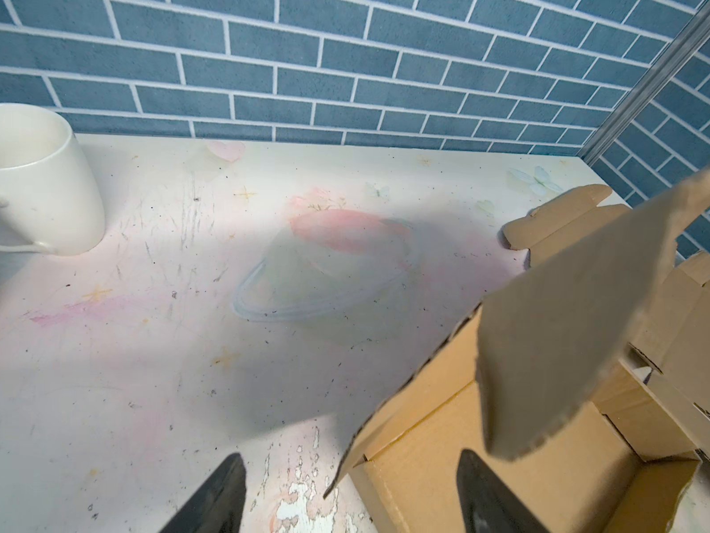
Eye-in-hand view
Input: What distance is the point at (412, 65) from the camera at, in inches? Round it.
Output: I'd estimate 20 inches.
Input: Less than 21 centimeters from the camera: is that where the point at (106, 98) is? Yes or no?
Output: no
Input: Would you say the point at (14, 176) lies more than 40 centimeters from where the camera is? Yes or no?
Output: no
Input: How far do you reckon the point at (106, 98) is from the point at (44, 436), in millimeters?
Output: Approximately 406 millimeters.
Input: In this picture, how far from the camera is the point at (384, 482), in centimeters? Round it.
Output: Depth: 23 centimeters.
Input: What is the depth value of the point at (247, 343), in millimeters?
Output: Close to 284 millimeters.
